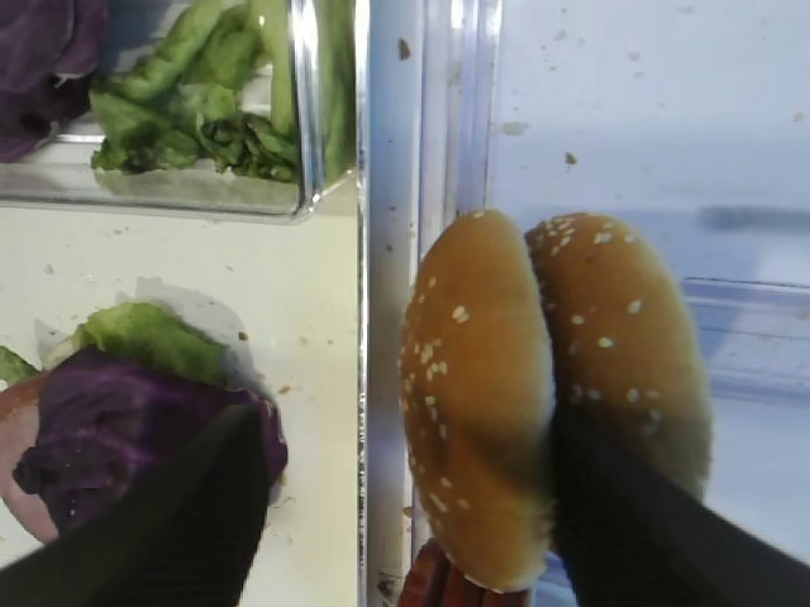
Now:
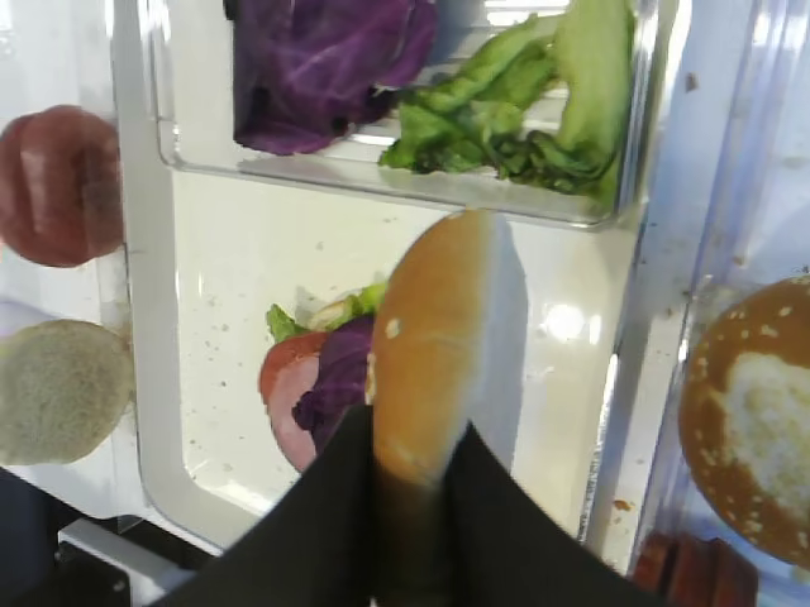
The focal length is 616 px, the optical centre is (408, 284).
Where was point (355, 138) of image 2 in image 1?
[64, 139]
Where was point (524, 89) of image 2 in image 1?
[228, 67]
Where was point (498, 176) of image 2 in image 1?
[217, 169]
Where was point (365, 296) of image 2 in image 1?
[95, 324]
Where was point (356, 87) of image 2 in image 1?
[33, 78]
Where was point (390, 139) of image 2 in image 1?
[101, 137]
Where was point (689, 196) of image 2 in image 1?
[421, 174]
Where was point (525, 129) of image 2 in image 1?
[241, 113]
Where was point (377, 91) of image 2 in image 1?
[60, 81]
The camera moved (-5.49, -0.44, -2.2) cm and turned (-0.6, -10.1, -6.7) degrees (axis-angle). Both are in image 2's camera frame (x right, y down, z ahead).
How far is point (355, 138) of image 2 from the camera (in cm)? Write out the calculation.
Same point in image 1: (64, 139)
Lens distortion: small
Corrected for the turn = (64, 139) rotated by (0.6, 10.1, 6.7) degrees = (212, 113)
Shift in x = 212 - 355 = -143 px
Pixels from centre = 212 - 408 = -196 px
Depth = (focal length * move right - pixels from centre * move ahead) / shift = (616 * (-5.49) - (-196) * (-2.2)) / (-143) = (-3381.84 - 431.2) / (-143) = -3813.04 / (-143) = 26.7 cm
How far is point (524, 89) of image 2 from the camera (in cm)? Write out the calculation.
Same point in image 1: (228, 67)
Lens distortion: small
Corrected for the turn = (228, 67) rotated by (0.6, 10.1, 6.7) degrees = (366, 54)
Shift in x = 366 - 524 = -158 px
Pixels from centre = 366 - 408 = -42 px
Depth = (focal length * move right - pixels from centre * move ahead) / shift = (616 * (-5.49) - (-42) * (-2.2)) / (-158) = (-3381.84 - 92.4) / (-158) = -3474.24 / (-158) = 22.0 cm
